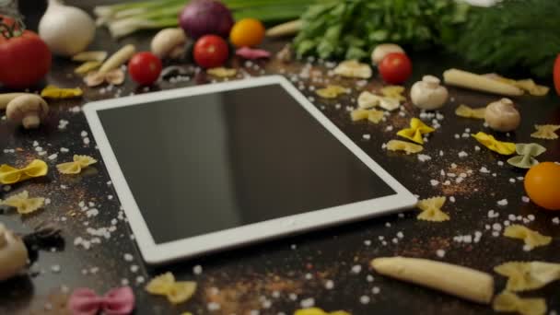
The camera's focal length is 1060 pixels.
the white mushroom near [27, 110] depth value (centimetres): 83
camera depth of the yellow cherry tomato near [247, 32] (centimetres): 98
gripper opening for the white mushroom near [27, 110] (centimetres): 3
larger camera distance the yellow farfalle pasta near [171, 288] or the red tomato near [557, 75]: red tomato
the white tablet near [233, 168] camera distance (centimetres): 76
length of the yellow farfalle pasta near [171, 288] (centimetres): 3
longest extent of the red tomato near [557, 75] (centimetres): 3
